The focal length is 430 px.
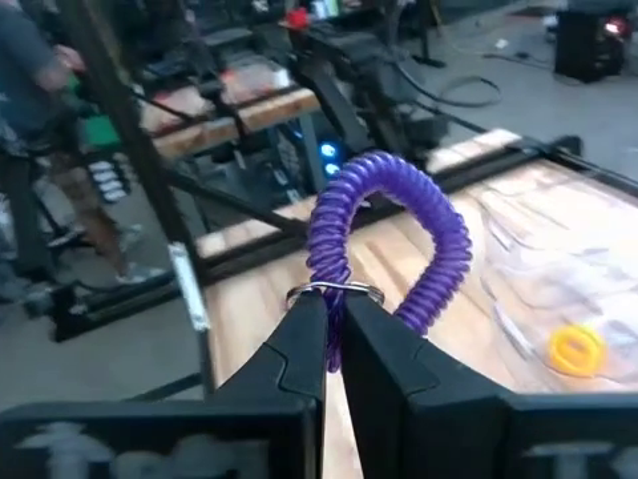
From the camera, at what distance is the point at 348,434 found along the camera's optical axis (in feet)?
1.627

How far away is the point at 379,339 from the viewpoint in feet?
0.256

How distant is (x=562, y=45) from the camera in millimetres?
3466

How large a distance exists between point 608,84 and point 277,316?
3.542 metres

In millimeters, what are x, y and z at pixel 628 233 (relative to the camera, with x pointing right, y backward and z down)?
(460, -661, -9)

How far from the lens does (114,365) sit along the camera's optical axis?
1986mm

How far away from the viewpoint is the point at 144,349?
204.5cm

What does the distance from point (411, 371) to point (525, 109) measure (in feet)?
11.822

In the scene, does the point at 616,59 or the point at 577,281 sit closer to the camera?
the point at 577,281

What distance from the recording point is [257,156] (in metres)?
2.803

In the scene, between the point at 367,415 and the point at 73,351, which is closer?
the point at 367,415

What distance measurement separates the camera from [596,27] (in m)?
3.142

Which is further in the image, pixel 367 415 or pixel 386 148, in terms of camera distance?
pixel 386 148

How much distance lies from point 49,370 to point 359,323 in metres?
2.480

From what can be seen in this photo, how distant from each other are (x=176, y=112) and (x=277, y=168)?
36.43 inches

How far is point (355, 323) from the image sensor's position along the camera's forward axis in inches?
3.44

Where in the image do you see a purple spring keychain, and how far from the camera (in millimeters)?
[388,228], 825 millimeters

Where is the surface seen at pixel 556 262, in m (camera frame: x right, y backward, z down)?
(0.346, -0.646, 0.034)

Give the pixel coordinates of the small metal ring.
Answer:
(331,292)
